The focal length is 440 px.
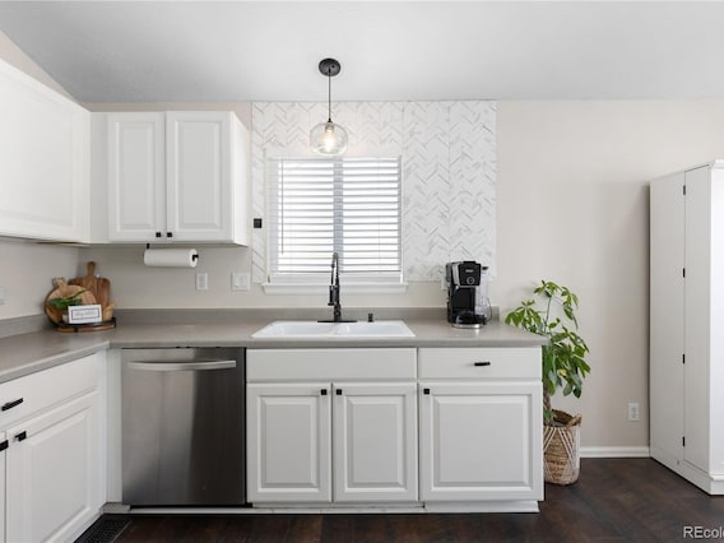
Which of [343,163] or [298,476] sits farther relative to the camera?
[343,163]

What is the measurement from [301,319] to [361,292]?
421 millimetres

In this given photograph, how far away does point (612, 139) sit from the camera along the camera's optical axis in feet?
9.35

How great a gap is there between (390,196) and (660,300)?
5.86 ft

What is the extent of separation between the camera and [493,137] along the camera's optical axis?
2.85m

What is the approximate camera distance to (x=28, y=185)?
200cm

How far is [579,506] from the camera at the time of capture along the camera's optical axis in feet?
7.38

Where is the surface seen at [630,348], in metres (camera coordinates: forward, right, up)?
(2.86, 1.74, -0.50)

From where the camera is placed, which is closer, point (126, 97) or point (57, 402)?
point (57, 402)

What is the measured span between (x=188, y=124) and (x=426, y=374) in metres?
1.87

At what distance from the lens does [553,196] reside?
2847 mm

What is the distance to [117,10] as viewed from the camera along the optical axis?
2.19 metres

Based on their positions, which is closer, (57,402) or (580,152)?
(57,402)

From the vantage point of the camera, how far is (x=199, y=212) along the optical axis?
2459 mm

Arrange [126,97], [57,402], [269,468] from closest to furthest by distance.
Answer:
1. [57,402]
2. [269,468]
3. [126,97]

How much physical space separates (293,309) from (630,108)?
2529 millimetres

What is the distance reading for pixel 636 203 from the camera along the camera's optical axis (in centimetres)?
284

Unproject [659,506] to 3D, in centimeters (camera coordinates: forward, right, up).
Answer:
(225, 152, -120)

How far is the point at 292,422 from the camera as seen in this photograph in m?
2.11

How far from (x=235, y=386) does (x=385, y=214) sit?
1.42 m

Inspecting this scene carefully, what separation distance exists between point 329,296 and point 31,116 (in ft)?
5.71

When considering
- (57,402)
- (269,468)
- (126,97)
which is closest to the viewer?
(57,402)

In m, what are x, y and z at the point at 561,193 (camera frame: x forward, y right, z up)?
(2.85, 1.29, 0.51)
